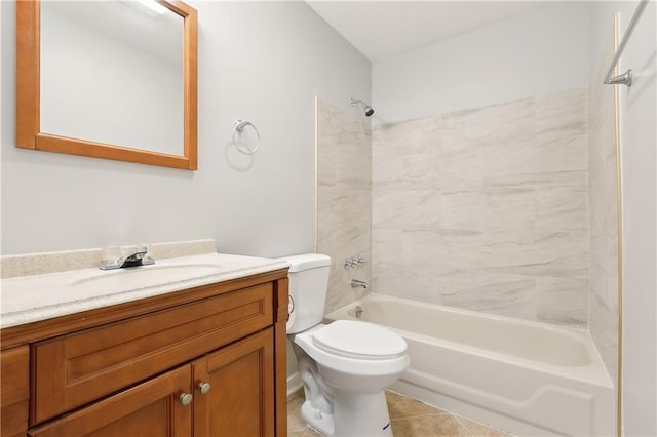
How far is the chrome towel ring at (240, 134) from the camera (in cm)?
152.9
